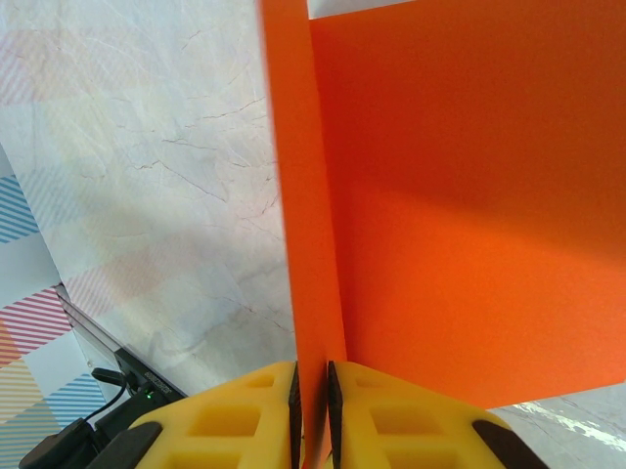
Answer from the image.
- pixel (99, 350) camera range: 54.7 centimetres
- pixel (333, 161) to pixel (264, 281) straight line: 9.1 centimetres
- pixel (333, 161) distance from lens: 13.5 centimetres
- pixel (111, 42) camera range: 20.9 centimetres
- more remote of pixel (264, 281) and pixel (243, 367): Pixel (243, 367)
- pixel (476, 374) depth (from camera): 13.4 centimetres
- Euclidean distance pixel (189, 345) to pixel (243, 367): 7.2 centimetres
